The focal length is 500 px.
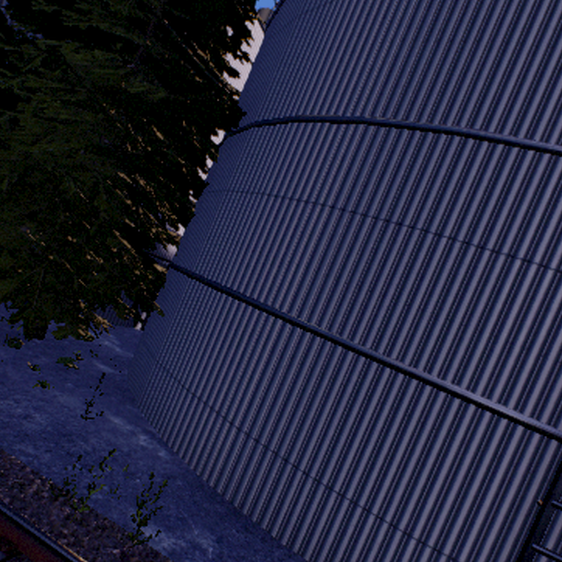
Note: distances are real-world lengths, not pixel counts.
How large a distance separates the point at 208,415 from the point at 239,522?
1812mm

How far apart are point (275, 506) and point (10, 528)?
11.4ft

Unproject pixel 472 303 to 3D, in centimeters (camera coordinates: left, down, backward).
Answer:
(-234, 30, -604)

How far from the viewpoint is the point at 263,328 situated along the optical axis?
297 inches

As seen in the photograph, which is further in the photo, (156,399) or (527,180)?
(156,399)

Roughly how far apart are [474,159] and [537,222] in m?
1.15

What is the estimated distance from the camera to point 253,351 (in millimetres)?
7531

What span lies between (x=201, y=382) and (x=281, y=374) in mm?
1725

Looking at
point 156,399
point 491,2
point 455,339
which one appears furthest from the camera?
point 156,399

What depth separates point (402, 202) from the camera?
678 centimetres

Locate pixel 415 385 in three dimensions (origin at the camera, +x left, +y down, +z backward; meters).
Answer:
(-1.68, 1.33, -6.10)

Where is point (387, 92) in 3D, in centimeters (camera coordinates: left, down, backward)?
(-154, -268, -742)

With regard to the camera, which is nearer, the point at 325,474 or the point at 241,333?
the point at 325,474

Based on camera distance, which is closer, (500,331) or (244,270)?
(500,331)

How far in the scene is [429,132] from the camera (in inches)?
270

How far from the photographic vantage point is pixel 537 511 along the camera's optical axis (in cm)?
536

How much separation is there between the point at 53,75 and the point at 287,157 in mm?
5498

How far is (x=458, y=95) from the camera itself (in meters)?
6.77

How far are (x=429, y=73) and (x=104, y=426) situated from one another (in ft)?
23.6

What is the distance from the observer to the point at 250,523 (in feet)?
21.5

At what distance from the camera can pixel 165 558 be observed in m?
4.93

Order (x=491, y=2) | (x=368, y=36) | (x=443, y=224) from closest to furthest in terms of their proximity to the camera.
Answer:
(x=443, y=224), (x=491, y=2), (x=368, y=36)

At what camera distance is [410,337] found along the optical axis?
6.26 m
